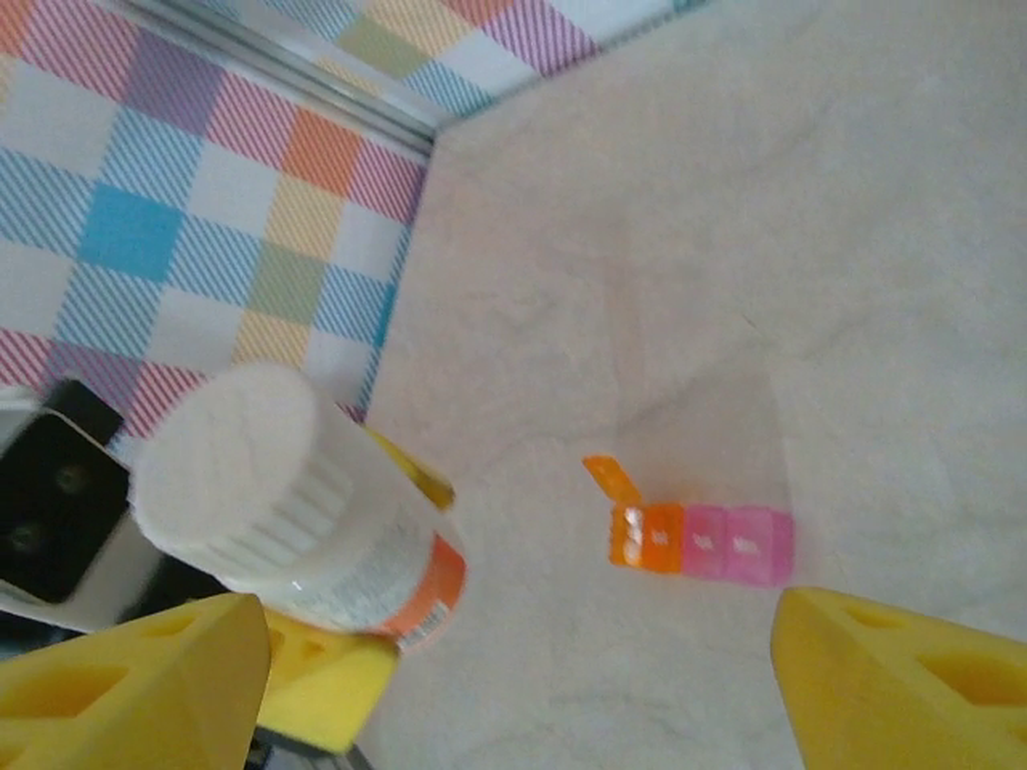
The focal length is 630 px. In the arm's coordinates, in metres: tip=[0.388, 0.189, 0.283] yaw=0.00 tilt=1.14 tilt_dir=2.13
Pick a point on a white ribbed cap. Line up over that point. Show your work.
White ribbed cap: at (241, 480)
Spot straight below the gripper: (1024, 649)
Offset right in the image ≈ -0.041 m
Offset up in the image ≈ 0.026 m
Image right, in the arm's axes = (cos(yaw), sin(yaw)) = (cos(0.00), sin(0.00)) = (1.000, 0.000)
Image up, in the arm's axes = (-sin(yaw), cos(yaw)) = (0.000, 1.000)
Move = offset right * image right + offset up * image up = -0.041 * (1.000, 0.000) + 0.026 * (0.000, 1.000) = (-0.041, 0.026) m
Target = tip + move = (0.388, 0.189) + (-0.041, 0.026) = (0.347, 0.215) m
Length of the move = sqrt((-0.041)^2 + 0.026^2) = 0.049 m
Lined up before the move (within 0.02 m)? 0.049 >= 0.02, so no
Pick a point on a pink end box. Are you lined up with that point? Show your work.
Pink end box: at (732, 544)
Spot straight below the gripper: (1024, 649)
Offset right in the image ≈ -0.107 m
Offset up in the image ≈ 0.054 m
Image right, in the arm's axes = (cos(yaw), sin(yaw)) = (cos(0.00), sin(0.00)) = (1.000, 0.000)
Image up, in the arm's axes = (-sin(yaw), cos(yaw)) = (0.000, 1.000)
Move = offset right * image right + offset up * image up = -0.107 * (1.000, 0.000) + 0.054 * (0.000, 1.000) = (-0.107, 0.054) m
Target = tip + move = (0.388, 0.189) + (-0.107, 0.054) = (0.281, 0.243) m
Length of the move = sqrt((-0.107)^2 + 0.054^2) = 0.120 m
Lined up (within 0.02 m)? 0.120 >= 0.02, so no
